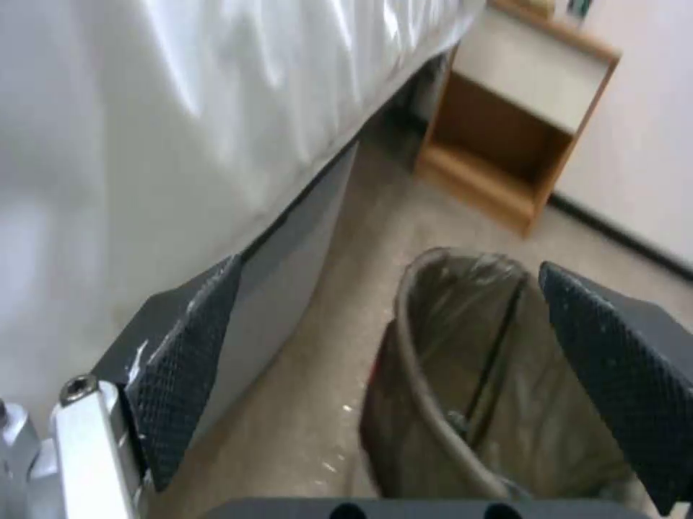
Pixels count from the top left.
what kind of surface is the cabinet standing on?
It's standing on a beige-brown floor.
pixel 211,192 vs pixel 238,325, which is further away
I'd go with pixel 238,325.
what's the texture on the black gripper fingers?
fine bumpy grid texture
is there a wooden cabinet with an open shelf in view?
Yes, there's one in the background near the wall.
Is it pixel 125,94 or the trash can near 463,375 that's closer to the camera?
Looks like pixel 125,94.
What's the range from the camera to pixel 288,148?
Depth: 24.0 cm.
